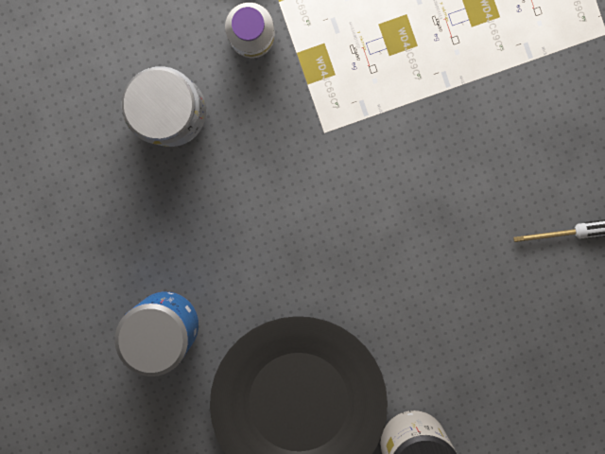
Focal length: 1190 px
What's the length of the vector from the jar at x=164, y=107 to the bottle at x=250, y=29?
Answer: about 0.107 m
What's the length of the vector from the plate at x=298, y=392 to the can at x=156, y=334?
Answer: about 0.188 m
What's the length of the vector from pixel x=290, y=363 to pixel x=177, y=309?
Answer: about 0.153 m
